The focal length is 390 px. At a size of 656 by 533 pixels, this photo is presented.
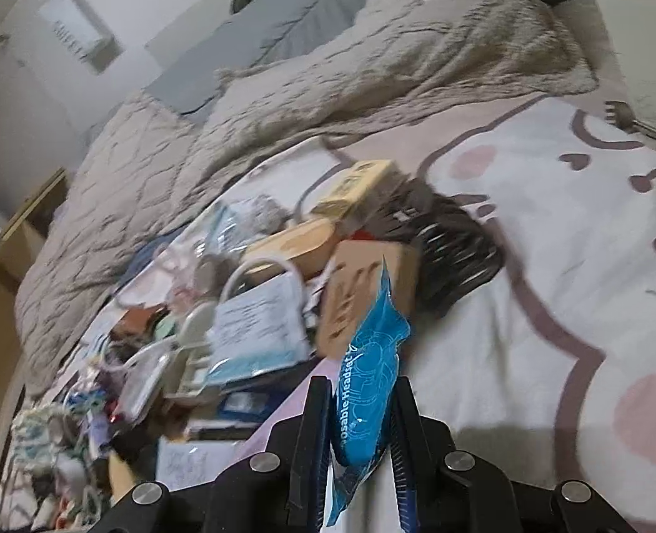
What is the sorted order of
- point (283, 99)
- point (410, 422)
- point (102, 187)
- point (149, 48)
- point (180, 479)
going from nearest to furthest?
point (410, 422), point (180, 479), point (283, 99), point (102, 187), point (149, 48)

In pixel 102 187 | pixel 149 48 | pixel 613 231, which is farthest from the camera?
pixel 149 48

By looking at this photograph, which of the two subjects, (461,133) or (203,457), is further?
(461,133)

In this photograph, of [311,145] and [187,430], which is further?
[311,145]

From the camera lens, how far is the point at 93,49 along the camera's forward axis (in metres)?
0.907

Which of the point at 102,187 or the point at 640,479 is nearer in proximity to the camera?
the point at 640,479

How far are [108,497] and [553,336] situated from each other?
39.6cm

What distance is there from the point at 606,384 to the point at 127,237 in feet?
2.577

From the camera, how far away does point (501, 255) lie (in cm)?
20.7

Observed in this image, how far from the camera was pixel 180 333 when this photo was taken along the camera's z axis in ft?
0.995

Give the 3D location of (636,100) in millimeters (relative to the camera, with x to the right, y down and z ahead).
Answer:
(223, -129, 198)

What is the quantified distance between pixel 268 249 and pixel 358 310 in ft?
0.435

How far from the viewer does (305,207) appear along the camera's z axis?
400 mm

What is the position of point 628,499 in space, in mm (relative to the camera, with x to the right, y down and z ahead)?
(107, 83, 88)

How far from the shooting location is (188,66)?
32.64 inches

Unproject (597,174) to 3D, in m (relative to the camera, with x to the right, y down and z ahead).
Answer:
(0.166, -0.061, 0.194)

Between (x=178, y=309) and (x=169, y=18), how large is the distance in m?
1.095

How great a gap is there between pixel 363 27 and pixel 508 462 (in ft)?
1.696

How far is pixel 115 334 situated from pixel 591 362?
0.467 meters

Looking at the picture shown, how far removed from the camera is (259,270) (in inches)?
12.38

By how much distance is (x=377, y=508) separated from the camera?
0.509ft

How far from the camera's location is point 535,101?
0.972ft

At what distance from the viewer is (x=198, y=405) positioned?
0.293 meters
